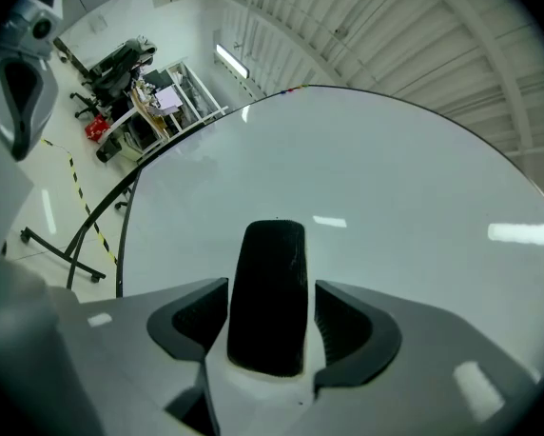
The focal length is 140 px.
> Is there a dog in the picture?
No, there isn't.
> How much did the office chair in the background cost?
The photo can't tell us that.
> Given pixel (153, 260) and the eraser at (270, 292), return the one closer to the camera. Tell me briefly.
The eraser at (270, 292) is closer.
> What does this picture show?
A wide-angle view of a gripper with a dark block between its fingers in front of a large, shiny white board, with a cluttered desk area in the background.
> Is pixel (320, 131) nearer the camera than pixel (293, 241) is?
no
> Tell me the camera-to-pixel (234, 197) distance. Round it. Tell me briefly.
Maybe 8 in.
